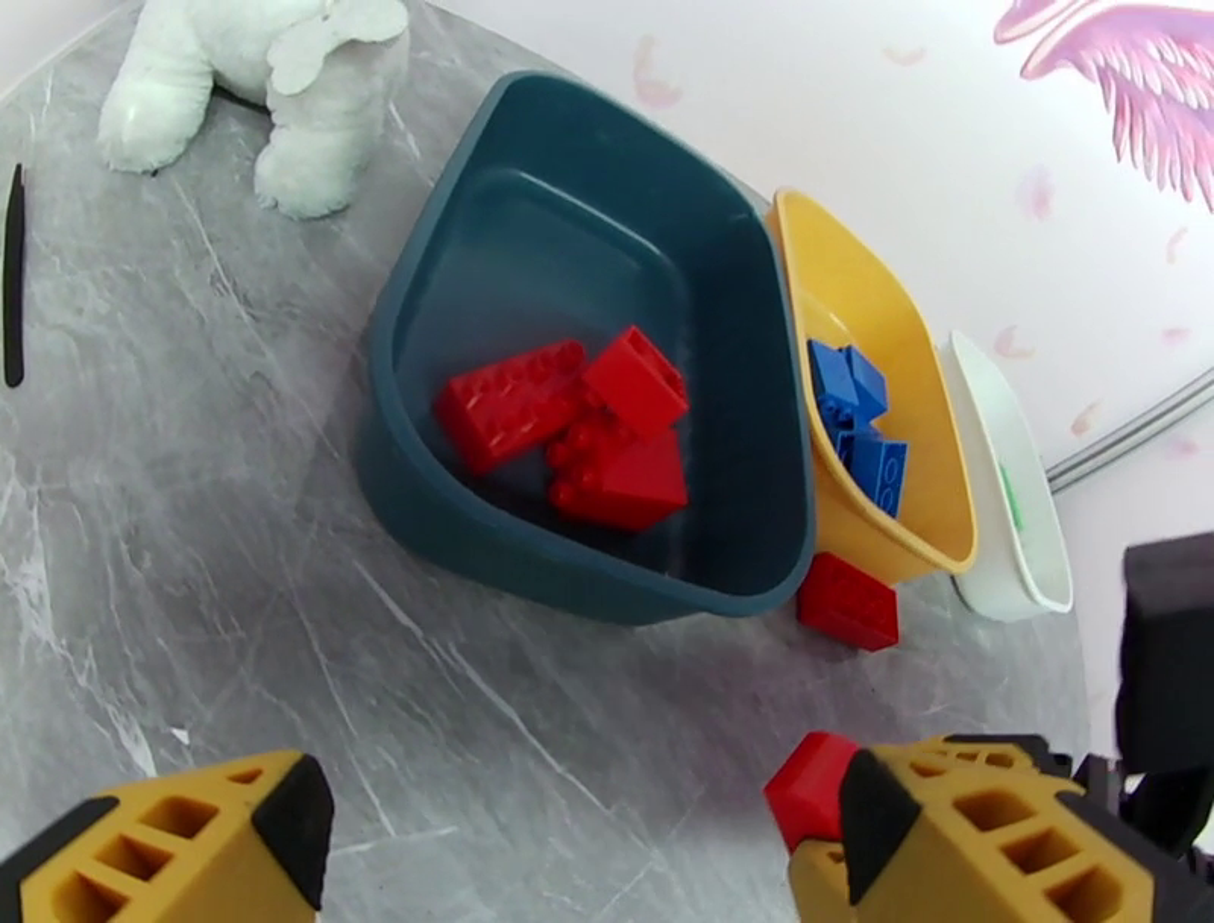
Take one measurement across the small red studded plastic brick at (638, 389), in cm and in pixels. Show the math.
Physical size ≈ 3.3 cm
Opposite edges: (604, 352), (671, 425)
Size in the image = √((671 − 604)² + (425 − 352)²) = 99 px
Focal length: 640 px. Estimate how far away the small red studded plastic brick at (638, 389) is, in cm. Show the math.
Depth = focal length × physical size / size in the image = 640 × 3.3 / 99 = 21.3 cm
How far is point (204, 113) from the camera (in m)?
0.202
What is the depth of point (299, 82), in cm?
16.5
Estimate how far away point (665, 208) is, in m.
0.324
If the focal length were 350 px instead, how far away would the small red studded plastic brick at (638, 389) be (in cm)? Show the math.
Depth = focal length × physical size / size in the image = 350 × 3.3 / 99 = 11.7 cm
